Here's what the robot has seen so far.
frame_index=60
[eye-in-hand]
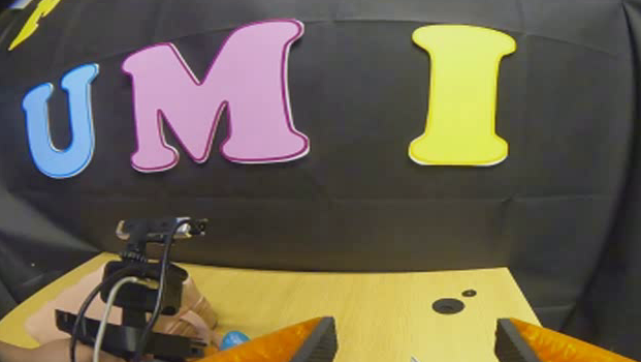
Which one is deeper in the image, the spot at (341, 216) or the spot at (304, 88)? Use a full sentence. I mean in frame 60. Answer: Measured from the camera, the farther of the spot at (304, 88) and the spot at (341, 216) is the spot at (341, 216).
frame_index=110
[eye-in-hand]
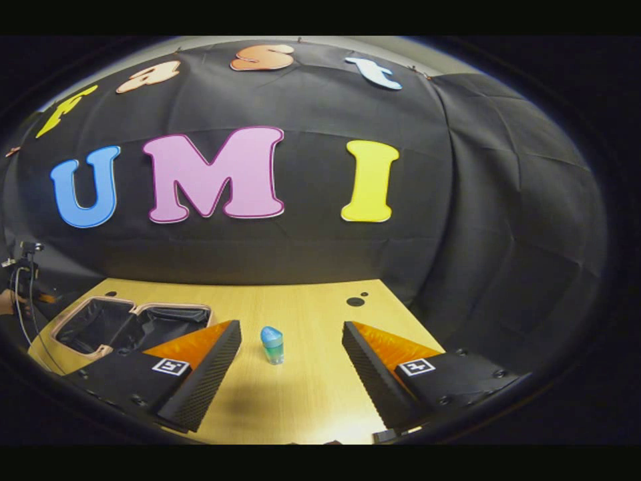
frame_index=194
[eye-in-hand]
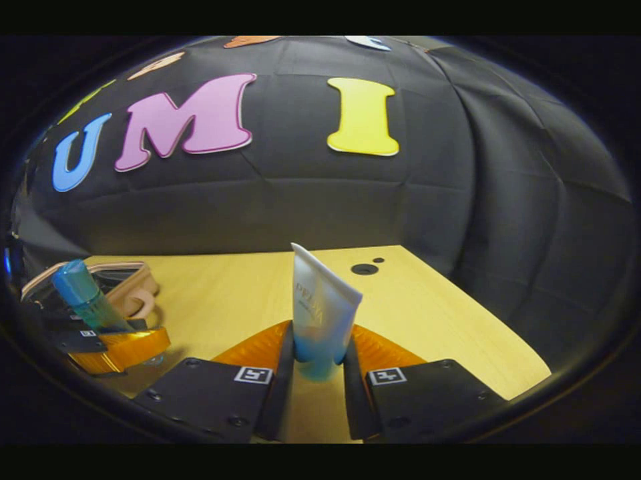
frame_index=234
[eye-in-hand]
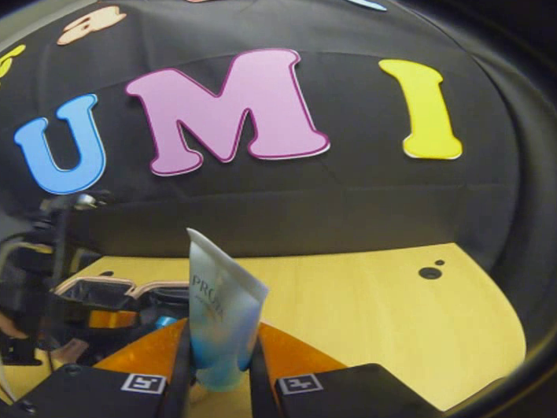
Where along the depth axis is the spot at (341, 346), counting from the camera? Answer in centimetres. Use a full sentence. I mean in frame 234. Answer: The depth at the spot at (341, 346) is 30.6 cm.
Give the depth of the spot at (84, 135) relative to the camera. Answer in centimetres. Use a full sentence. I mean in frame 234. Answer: Along the camera's viewing axis, the spot at (84, 135) is 41.8 cm out.
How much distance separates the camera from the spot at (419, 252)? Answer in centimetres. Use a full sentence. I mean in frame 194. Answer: The depth at the spot at (419, 252) is 57.1 cm.
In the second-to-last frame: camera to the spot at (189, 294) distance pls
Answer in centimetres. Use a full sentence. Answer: The z-distance from the camera to the spot at (189, 294) is 27.9 cm.
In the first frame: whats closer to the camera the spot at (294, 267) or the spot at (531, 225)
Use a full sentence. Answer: Of the spot at (294, 267) and the spot at (531, 225), the lower depth value goes to the spot at (531, 225).
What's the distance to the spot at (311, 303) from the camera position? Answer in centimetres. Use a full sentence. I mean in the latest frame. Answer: Along the camera's viewing axis, the spot at (311, 303) is 43.2 cm out.
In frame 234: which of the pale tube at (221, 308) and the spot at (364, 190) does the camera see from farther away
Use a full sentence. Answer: Between the spot at (364, 190) and the pale tube at (221, 308), the one that lies farther from the camera is the spot at (364, 190).
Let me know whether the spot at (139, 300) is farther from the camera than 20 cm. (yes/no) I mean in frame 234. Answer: Yes
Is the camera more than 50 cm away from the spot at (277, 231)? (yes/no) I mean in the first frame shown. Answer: Yes
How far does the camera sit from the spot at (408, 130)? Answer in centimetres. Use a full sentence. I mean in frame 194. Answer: Relative to the camera, the spot at (408, 130) sits at a depth of 38.1 cm.
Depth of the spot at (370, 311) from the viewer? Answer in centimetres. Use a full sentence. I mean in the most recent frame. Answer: Relative to the camera, the spot at (370, 311) sits at a depth of 38.0 cm.
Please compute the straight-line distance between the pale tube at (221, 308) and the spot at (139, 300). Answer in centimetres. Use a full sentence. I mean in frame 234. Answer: A string stretched from the pale tube at (221, 308) to the spot at (139, 300) would measure 43.5 cm.
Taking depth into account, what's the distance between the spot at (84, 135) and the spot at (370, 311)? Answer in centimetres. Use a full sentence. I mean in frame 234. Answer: The Euclidean distance from the spot at (84, 135) to the spot at (370, 311) measures 78.2 cm.
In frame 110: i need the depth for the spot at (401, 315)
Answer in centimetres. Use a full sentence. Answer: The estimated depth of the spot at (401, 315) from the camera is 53.8 cm.
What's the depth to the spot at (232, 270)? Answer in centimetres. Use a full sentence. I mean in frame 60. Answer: Relative to the camera, the spot at (232, 270) sits at a depth of 70.8 cm.
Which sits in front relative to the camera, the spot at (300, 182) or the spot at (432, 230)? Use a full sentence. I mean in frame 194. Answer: Of the spot at (300, 182) and the spot at (432, 230), the one in front from the camera's view is the spot at (300, 182).
